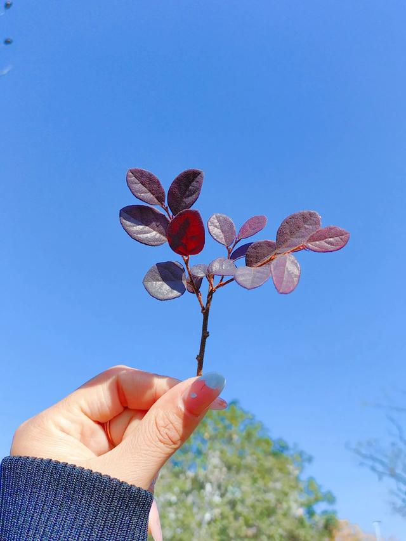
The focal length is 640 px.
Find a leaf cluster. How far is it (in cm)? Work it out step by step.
Location: (224, 233)
Edges: (120, 220), (342, 247)
Span in pixels = √((342 - 120)² + (247 - 220)²) = 224 px
Real span ≈ 9.6 cm
Depth = focal length × real span / span in pixels = 640 × 9.6 / 224 = 27.4 cm
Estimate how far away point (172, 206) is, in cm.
28.2
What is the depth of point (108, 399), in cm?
35.4
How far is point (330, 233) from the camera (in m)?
0.26
